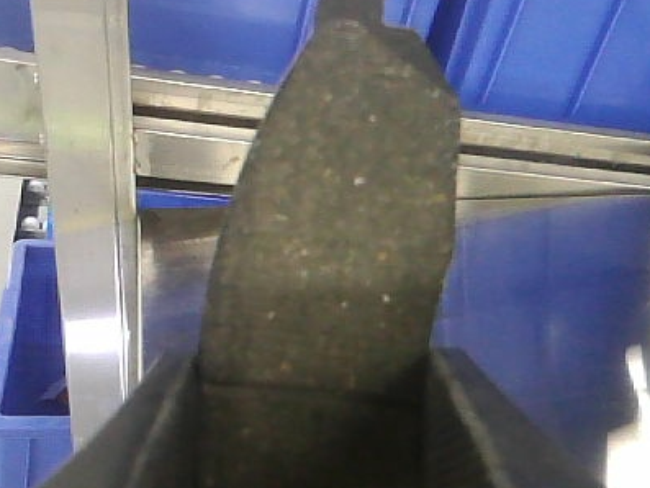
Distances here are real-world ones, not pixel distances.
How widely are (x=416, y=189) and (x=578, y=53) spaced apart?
2.377 ft

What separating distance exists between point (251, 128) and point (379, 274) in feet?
1.926

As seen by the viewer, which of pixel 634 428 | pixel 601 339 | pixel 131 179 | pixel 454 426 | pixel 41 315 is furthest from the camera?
pixel 41 315

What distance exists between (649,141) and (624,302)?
253 mm

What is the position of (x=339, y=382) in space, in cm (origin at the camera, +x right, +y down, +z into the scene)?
(0.2, 1.9, 11.3)

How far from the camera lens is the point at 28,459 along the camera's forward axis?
85.5 cm

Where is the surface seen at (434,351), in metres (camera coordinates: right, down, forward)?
(0.016, 0.015, 0.116)

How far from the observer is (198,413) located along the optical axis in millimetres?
112

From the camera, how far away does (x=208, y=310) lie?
116 mm

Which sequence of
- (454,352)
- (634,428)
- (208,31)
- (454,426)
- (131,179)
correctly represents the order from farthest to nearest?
(208,31) > (131,179) > (634,428) > (454,352) > (454,426)

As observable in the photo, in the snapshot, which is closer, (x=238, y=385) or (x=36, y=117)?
(x=238, y=385)

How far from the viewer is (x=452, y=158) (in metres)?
0.113

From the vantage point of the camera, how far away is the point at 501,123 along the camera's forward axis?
74.4cm

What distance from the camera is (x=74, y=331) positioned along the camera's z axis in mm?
677

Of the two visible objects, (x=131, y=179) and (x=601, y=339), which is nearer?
(x=601, y=339)

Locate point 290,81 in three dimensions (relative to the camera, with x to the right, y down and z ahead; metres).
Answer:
(-0.005, -0.023, 0.114)

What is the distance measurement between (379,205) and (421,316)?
0.017m

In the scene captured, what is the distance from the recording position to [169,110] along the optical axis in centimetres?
66.6

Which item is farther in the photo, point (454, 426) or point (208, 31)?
point (208, 31)

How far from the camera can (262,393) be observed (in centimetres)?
11.2

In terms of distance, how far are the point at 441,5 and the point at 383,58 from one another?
0.717 metres

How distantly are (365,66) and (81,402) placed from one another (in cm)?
66.7

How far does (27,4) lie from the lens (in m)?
0.661
